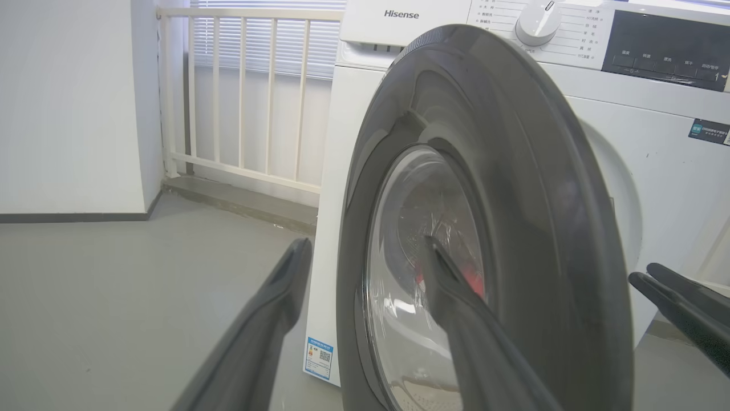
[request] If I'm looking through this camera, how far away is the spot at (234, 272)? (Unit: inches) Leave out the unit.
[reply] 43.8
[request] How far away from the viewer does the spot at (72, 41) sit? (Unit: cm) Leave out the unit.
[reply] 105.2
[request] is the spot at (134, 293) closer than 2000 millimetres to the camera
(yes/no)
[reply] Yes.
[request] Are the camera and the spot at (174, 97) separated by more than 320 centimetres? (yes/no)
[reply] No.
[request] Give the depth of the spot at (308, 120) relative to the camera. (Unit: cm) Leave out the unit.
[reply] 141.9
